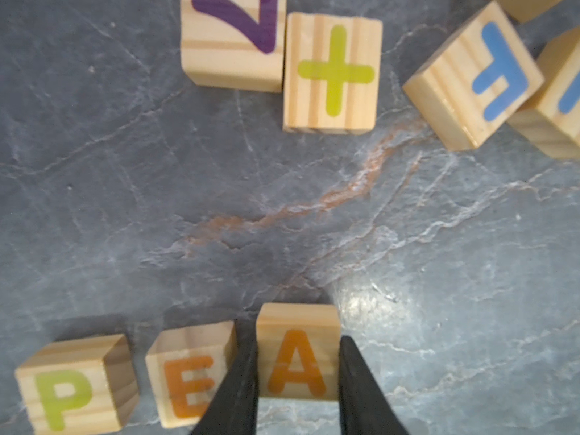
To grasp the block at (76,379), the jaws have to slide left.
